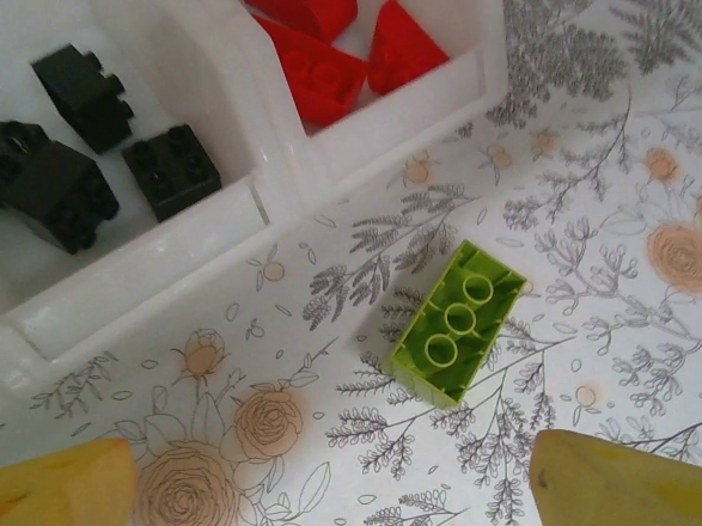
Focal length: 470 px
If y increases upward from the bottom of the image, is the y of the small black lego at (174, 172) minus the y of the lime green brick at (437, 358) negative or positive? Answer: Positive
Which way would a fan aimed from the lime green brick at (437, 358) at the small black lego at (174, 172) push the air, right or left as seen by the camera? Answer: Left
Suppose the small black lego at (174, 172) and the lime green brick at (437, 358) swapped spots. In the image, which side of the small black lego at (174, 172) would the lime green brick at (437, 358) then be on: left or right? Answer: Left
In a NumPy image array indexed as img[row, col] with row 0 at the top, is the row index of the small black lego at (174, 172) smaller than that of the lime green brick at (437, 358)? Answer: Yes
